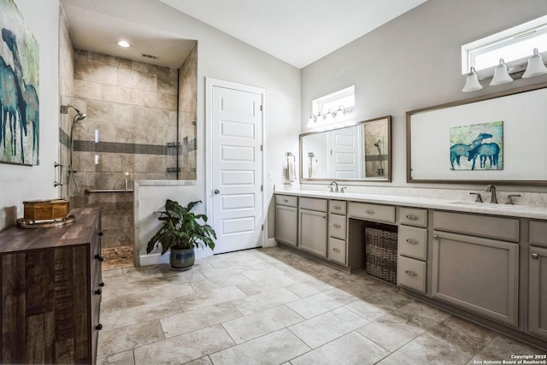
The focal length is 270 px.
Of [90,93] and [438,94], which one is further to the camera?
[90,93]

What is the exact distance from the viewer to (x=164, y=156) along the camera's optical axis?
12.8ft

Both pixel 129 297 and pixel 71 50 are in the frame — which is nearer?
pixel 129 297

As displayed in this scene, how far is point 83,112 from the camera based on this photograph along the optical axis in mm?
3549

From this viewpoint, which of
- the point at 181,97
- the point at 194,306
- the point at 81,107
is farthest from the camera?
the point at 181,97

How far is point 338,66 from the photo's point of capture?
396cm

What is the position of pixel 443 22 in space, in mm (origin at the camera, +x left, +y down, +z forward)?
(-1726, -1626, 2748)

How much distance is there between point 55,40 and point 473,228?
3.96 meters

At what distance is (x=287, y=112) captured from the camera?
4.50 metres

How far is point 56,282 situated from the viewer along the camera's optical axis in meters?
1.05

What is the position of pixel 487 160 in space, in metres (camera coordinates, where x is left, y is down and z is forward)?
(-1.92, -0.20, 2.42)

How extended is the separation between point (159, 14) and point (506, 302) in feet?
14.8

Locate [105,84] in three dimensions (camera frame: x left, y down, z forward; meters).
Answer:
(2.55, -1.49, 4.10)

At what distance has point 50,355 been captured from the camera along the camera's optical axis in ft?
3.38

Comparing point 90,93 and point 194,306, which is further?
point 90,93

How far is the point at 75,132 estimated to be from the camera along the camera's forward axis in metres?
3.49

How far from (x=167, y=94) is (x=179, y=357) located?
161 inches

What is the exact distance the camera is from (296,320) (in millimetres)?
2078

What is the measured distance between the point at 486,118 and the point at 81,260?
312 cm

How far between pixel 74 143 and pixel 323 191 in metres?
3.48

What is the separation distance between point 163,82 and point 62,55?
169 centimetres

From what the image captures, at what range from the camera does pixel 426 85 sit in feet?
9.53

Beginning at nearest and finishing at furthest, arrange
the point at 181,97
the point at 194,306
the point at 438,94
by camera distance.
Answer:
1. the point at 194,306
2. the point at 438,94
3. the point at 181,97
